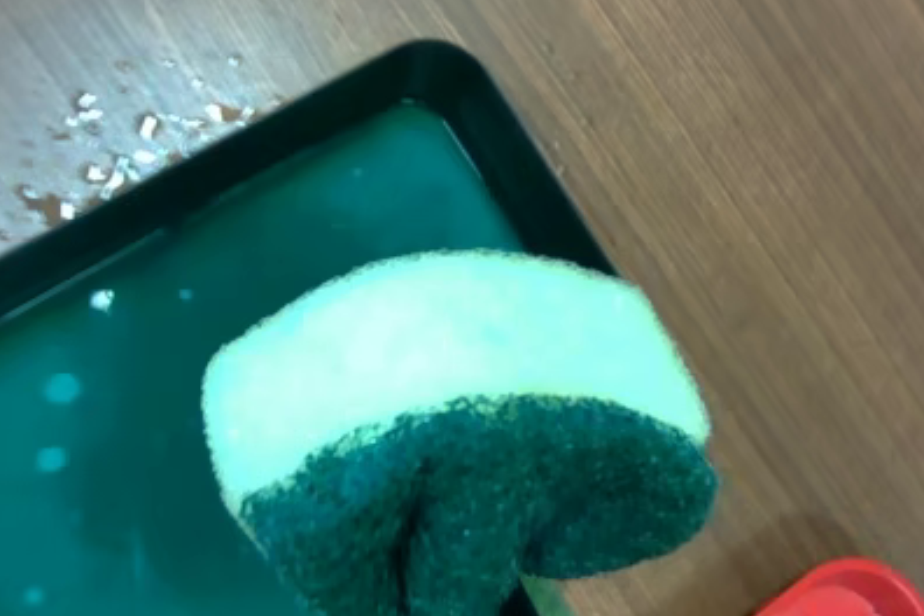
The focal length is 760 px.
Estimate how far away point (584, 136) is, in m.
0.34
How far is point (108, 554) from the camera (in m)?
0.26
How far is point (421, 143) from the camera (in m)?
0.32
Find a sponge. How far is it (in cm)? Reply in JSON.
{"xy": [456, 418], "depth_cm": 5.8}
